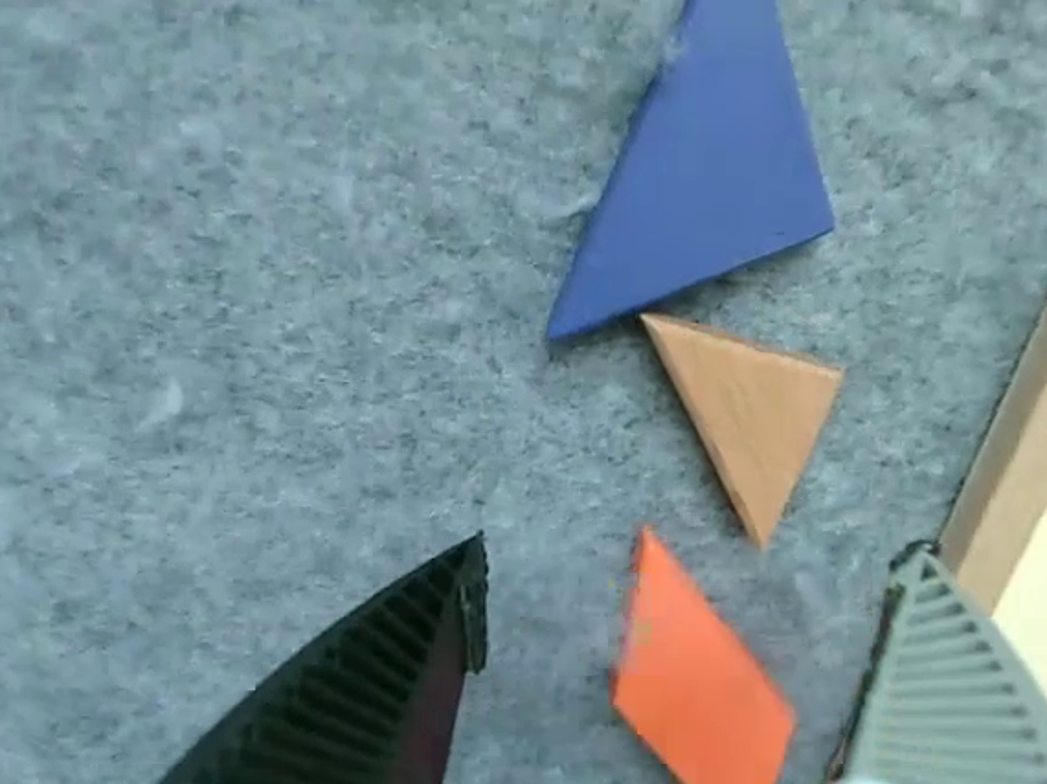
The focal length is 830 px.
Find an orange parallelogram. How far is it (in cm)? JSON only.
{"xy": [704, 689], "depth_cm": 15.4}
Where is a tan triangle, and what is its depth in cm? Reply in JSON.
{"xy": [750, 415], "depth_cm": 13.6}
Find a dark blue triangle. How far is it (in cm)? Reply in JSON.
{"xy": [715, 164], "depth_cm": 12.3}
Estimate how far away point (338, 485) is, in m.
0.151
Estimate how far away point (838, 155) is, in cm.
13.1
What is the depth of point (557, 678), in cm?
16.4
